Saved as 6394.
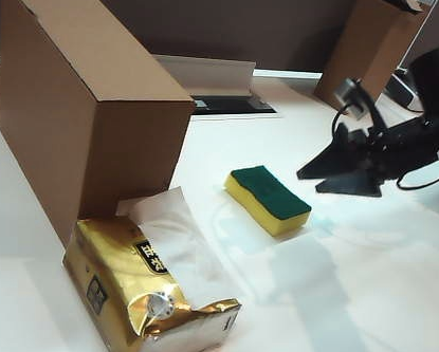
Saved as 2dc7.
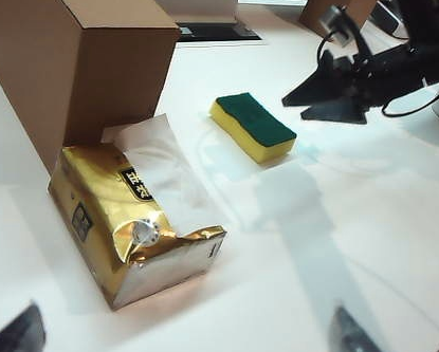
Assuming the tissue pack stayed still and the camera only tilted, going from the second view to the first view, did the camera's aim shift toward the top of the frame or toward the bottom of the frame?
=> toward the top of the frame
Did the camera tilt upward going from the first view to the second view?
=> no
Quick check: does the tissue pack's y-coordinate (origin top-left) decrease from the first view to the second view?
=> yes
